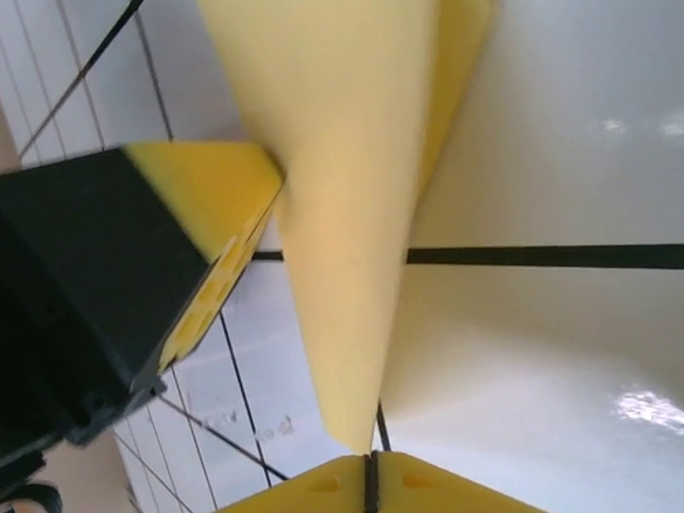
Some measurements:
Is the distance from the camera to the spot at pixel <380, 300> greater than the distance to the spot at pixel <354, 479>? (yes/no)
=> yes
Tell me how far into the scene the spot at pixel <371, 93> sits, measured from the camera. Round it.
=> 12 centimetres
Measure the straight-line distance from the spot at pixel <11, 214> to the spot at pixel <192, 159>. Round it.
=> 4 centimetres
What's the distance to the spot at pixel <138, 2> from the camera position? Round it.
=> 21 centimetres
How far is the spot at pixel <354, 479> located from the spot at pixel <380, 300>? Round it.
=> 6 centimetres
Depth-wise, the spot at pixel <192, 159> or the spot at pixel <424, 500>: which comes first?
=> the spot at pixel <424, 500>
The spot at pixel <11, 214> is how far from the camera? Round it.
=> 13 centimetres
